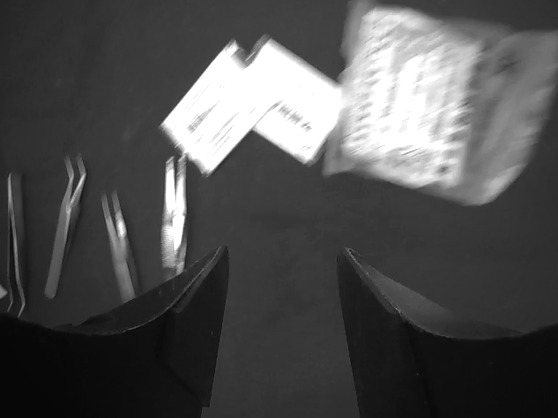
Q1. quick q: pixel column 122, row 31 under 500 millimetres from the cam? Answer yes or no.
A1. yes

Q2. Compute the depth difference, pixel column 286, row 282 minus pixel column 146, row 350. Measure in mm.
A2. roughly 178 millimetres

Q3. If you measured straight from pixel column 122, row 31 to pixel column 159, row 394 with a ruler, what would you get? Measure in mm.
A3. roughly 243 millimetres

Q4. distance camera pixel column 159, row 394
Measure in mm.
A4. roughly 70 millimetres

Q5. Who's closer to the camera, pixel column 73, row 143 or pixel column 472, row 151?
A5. pixel column 472, row 151

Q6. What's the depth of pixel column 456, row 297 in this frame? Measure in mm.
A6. roughly 221 millimetres

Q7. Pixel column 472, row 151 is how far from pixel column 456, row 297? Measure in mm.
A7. roughly 94 millimetres

